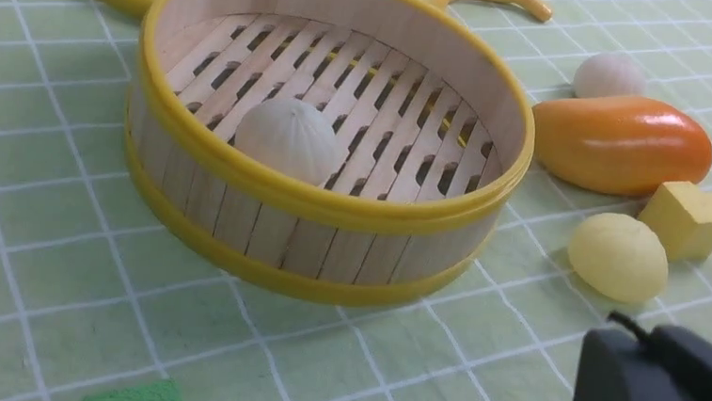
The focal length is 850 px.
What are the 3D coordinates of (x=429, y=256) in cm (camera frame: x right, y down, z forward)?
(3.5, 2.7, 41.4)

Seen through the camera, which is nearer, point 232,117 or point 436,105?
point 232,117

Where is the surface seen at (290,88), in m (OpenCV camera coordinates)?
(-0.038, -0.065, 0.485)

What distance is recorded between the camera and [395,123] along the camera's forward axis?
1.619 ft

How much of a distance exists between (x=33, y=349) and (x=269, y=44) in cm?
24.3

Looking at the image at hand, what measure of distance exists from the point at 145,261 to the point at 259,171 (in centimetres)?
7.4

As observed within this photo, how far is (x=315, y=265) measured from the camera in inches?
15.63

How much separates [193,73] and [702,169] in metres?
0.322

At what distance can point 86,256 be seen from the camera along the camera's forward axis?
0.385m

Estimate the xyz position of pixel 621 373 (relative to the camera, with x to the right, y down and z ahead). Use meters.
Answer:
(0.031, 0.021, 0.104)

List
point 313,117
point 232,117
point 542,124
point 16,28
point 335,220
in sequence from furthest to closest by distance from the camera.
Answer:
point 542,124 > point 16,28 > point 232,117 > point 313,117 > point 335,220

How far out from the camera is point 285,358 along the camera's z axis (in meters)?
0.380

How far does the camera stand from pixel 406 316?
1.389ft

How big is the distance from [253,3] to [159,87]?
156mm

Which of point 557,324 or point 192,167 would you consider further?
point 557,324

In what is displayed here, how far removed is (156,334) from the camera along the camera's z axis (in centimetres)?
36.7

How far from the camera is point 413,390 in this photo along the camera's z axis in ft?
1.286

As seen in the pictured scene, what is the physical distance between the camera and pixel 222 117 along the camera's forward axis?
1.473 ft

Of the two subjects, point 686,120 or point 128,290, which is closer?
point 128,290

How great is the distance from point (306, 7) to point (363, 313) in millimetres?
218

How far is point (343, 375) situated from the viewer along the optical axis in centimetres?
38.5

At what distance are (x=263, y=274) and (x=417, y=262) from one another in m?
0.074

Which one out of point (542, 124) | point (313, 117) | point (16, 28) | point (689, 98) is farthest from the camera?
point (689, 98)
